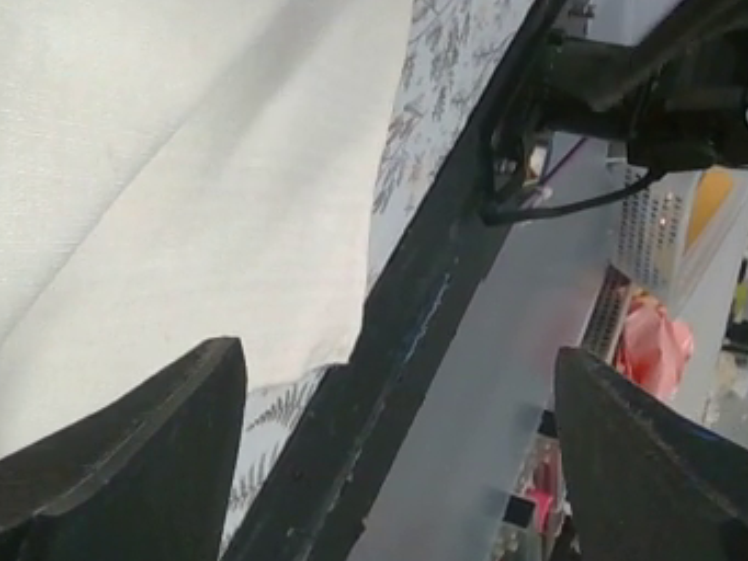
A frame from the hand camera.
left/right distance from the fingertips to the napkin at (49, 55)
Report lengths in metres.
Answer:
Left: 0.077 m.
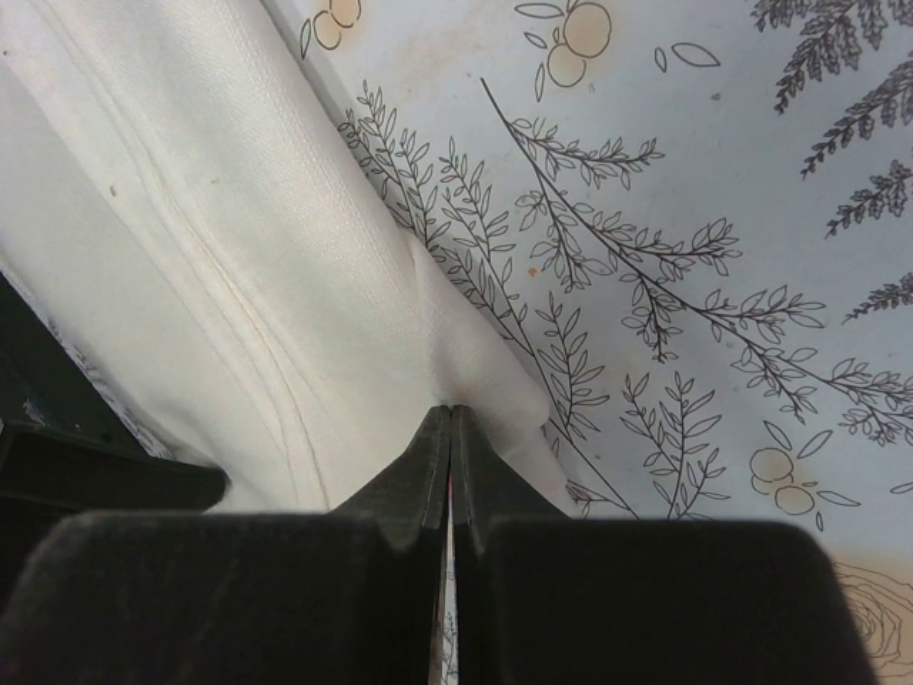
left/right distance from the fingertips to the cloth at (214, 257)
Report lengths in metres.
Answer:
Left: 0.076 m.
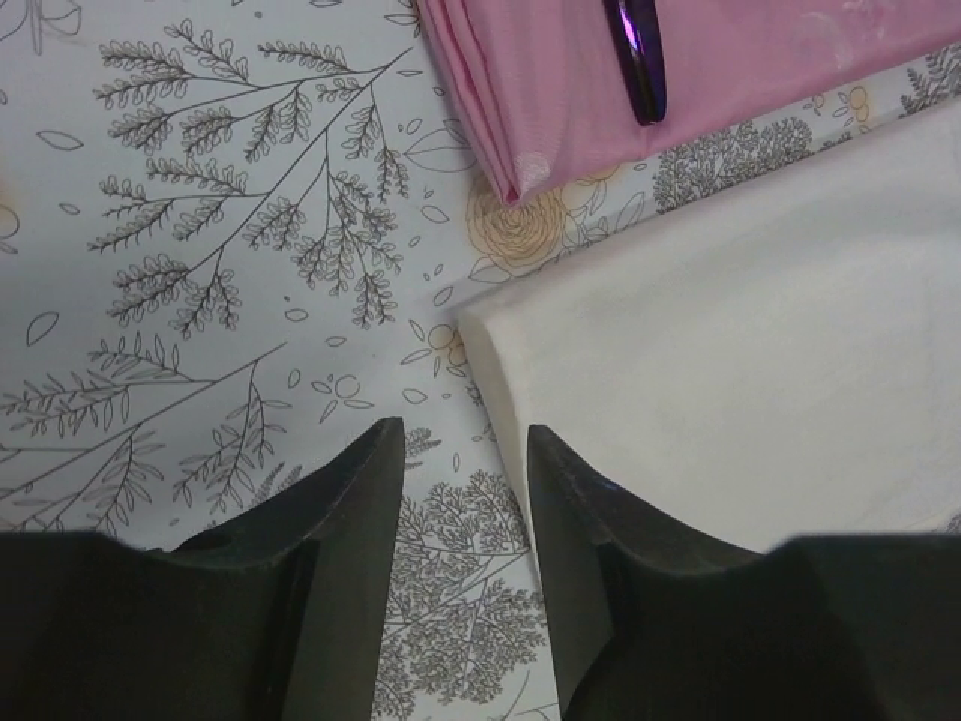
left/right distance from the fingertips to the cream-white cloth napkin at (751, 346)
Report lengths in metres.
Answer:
Right: 0.129 m.
